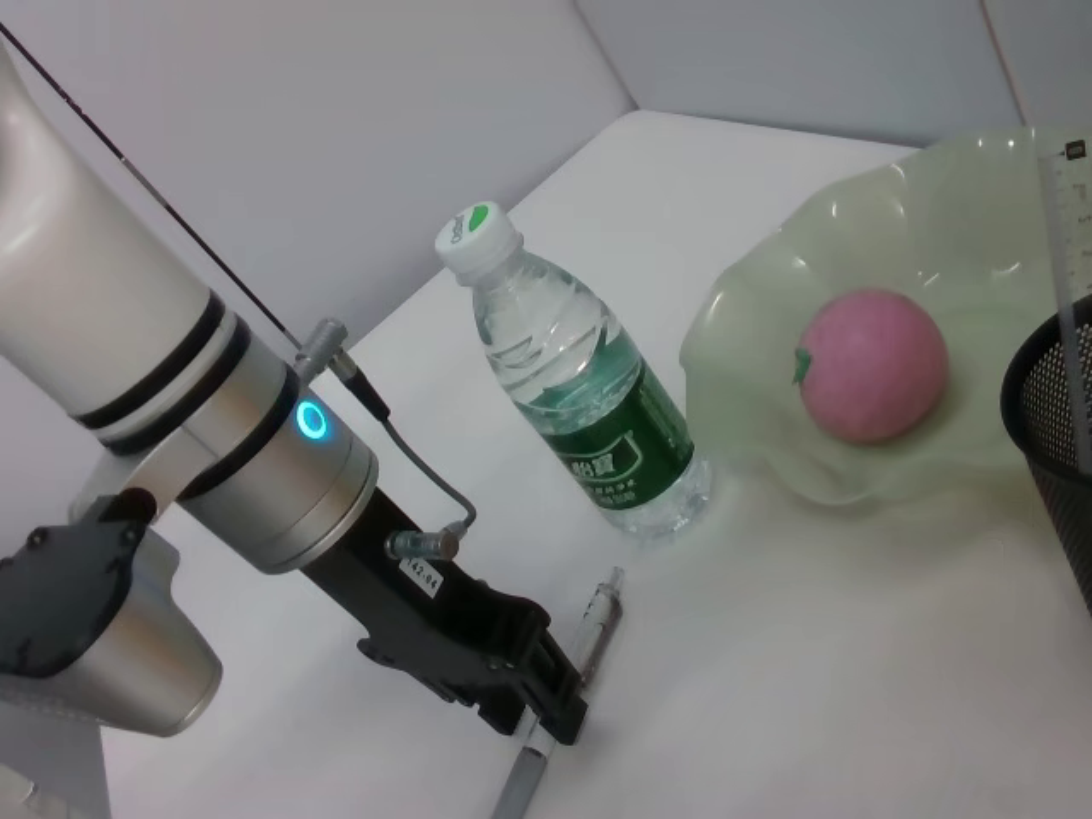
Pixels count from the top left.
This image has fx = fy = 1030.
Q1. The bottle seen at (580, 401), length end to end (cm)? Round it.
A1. About 18 cm.

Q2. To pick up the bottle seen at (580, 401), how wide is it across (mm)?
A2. 58 mm

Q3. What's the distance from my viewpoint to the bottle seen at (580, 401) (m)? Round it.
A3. I'd estimate 0.44 m.

